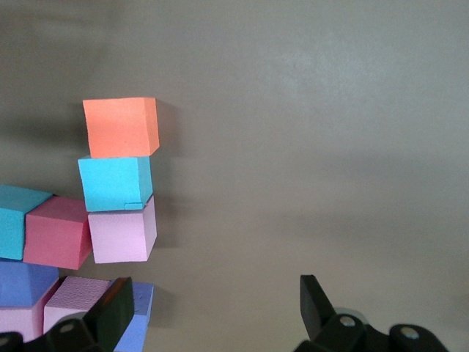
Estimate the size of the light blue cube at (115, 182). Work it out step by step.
Actual span ≈ 7.5 cm
Edge pixels: (82, 184), (151, 181)
Span in the image = √((151 − 82)² + (184 − 181)²) = 69 px
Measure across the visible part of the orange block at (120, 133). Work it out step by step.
Actual span ≈ 5.9 cm
Edge pixels: (119, 98), (122, 156)
Span in the image = √((122 − 119)² + (156 − 98)²) = 58 px
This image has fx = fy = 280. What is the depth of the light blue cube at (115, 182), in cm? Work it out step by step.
Distance = focal length × actual span / span in the image = 280 × 7.5 / 69 = 30.4 cm
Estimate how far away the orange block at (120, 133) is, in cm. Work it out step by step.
Distance = focal length × actual span / span in the image = 280 × 5.9 / 58 = 28.5 cm
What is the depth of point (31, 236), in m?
0.307
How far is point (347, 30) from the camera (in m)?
0.340
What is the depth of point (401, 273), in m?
0.441
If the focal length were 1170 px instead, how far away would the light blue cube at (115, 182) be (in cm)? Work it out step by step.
Distance = focal length × actual span / span in the image = 1170 × 7.5 / 69 = 127.2 cm
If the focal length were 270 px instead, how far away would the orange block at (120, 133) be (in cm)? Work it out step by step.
Distance = focal length × actual span / span in the image = 270 × 5.9 / 58 = 27.5 cm
